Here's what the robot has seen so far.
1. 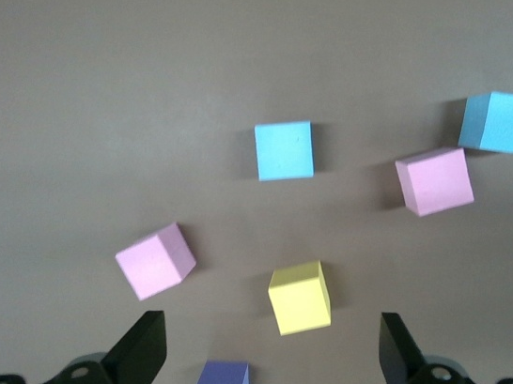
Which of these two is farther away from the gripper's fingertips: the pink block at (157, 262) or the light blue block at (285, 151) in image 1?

the pink block

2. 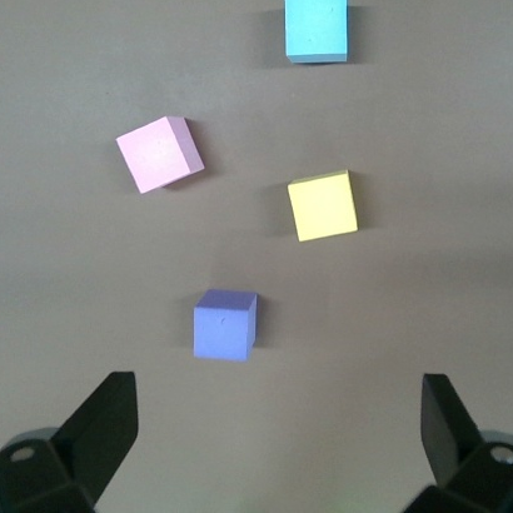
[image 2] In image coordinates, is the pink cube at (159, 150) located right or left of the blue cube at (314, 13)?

left

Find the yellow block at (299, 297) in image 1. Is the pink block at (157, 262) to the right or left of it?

left

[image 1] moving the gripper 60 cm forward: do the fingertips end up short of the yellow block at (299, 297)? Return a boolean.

false

